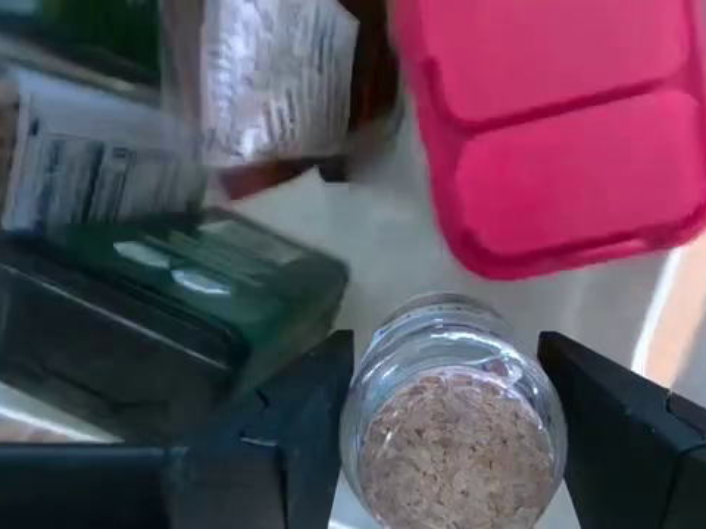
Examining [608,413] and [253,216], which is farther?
[253,216]

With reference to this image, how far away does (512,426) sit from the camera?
74 millimetres

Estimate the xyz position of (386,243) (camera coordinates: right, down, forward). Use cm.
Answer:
(1.2, -0.8, 16.9)

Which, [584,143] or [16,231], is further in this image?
[16,231]

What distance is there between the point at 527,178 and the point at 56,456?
0.07 meters

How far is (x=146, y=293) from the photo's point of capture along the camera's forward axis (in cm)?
9.1

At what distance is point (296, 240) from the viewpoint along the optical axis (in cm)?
17.5

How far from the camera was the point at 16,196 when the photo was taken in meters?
0.10

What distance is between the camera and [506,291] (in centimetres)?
16.3

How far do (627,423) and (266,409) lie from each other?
5.2 centimetres

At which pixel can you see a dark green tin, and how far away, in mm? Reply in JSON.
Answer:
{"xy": [161, 318], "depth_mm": 90}

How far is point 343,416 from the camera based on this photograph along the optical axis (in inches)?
3.33

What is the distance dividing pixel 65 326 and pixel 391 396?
0.208 ft

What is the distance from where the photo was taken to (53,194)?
0.338ft

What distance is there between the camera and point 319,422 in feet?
0.25

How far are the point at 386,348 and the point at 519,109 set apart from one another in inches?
1.90

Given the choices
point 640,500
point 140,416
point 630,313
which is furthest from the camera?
point 630,313

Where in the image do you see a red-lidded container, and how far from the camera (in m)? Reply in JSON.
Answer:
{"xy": [558, 132], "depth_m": 0.076}

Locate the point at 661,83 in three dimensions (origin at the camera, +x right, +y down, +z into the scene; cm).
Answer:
(5.0, -3.0, 7.3)
